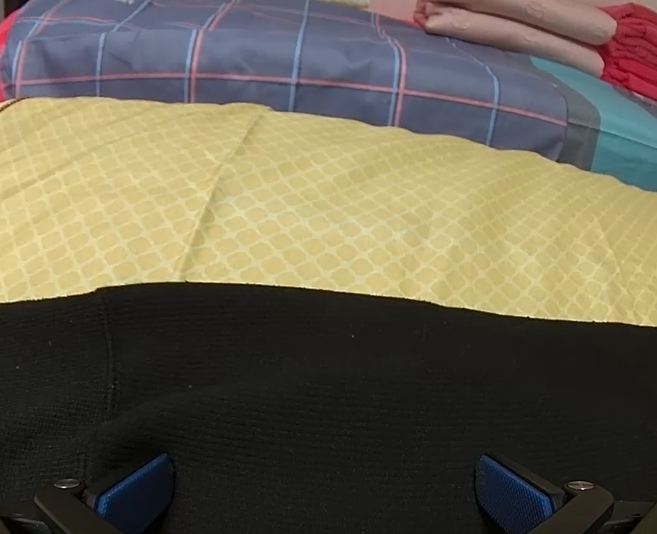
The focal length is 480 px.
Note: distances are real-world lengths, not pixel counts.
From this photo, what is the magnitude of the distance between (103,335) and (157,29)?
0.732m

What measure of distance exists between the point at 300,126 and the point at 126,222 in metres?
0.155

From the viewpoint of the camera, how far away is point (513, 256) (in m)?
0.256

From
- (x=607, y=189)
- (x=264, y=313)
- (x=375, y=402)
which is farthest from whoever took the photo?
(x=607, y=189)

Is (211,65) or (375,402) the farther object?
(211,65)

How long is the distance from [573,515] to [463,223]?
206 mm

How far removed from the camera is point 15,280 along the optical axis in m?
0.190

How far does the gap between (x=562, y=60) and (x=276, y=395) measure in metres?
1.211

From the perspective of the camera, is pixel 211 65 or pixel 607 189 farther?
pixel 211 65

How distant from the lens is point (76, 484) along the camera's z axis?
9.3cm

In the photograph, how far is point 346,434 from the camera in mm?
149

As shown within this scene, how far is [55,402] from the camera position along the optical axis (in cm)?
13.8

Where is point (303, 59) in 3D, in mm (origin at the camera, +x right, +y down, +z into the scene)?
(-39, -337, 724)

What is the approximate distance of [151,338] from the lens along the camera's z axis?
165 mm

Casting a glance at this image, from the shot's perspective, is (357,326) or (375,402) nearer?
(375,402)

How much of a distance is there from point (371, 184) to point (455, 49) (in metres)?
0.767

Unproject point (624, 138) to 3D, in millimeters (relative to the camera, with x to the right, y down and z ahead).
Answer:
(550, -263, 759)

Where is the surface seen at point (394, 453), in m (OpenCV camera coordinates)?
(0.022, 0.060, 0.146)

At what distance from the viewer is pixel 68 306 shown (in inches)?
6.67

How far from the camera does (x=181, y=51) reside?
2.315ft

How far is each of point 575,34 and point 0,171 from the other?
4.063ft

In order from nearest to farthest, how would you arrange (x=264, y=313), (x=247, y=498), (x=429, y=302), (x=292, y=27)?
(x=247, y=498)
(x=264, y=313)
(x=429, y=302)
(x=292, y=27)

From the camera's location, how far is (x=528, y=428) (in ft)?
0.516
